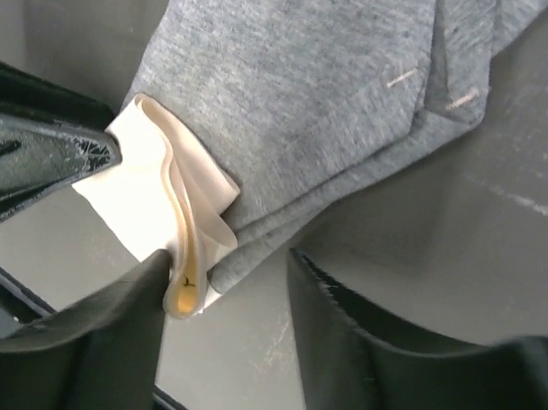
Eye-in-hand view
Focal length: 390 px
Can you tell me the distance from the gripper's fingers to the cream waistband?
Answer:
Around 3.3 centimetres
